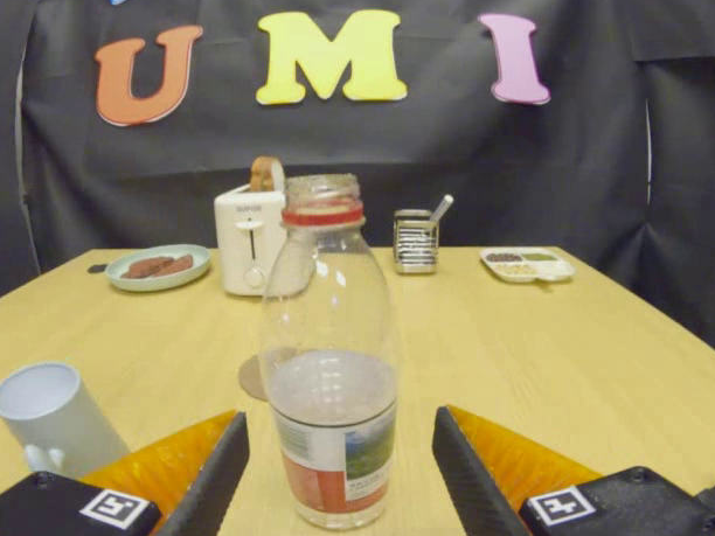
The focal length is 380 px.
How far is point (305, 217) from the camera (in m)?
0.15
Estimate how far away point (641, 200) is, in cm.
77.4
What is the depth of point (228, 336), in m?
0.45
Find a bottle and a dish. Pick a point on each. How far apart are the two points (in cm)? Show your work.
Bottle: pixel (330, 375), depth ≈ 15.3 cm
Dish: pixel (516, 264), depth ≈ 59.3 cm
Offset across the image ≈ 30.7 cm
Depth offset = 59.3 - 15.3 = 44.0 cm
Total distance = √(offset across the image² + depth offset²) = √(30.7² + 44.0²) = 53.7 cm
